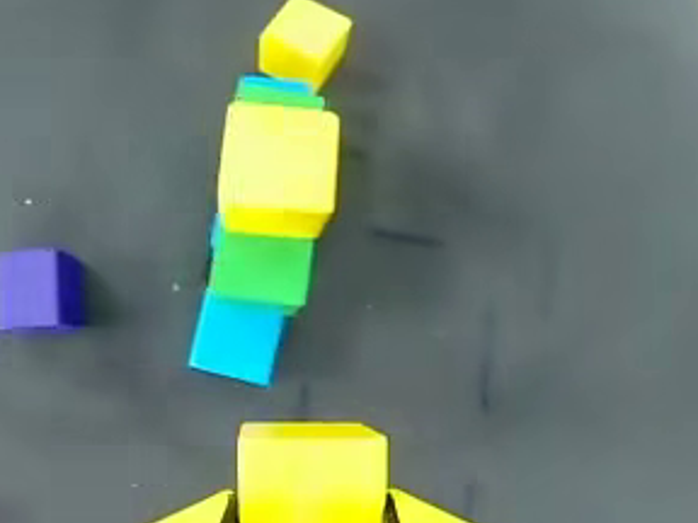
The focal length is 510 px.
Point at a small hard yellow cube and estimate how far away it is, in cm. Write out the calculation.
Location: (309, 475)
Edge pixels: (238, 501), (384, 501)
Apparent span = 384 - 238 = 146 px
Actual span ≈ 3.0 cm
Distance from the camera = focal length × actual span / apparent span = 510 × 3.0 / 146 = 10.5 cm
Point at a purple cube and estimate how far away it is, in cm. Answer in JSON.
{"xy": [39, 286], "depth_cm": 17.3}
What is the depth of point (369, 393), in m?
0.219
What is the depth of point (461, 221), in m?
0.232
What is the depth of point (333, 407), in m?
0.216
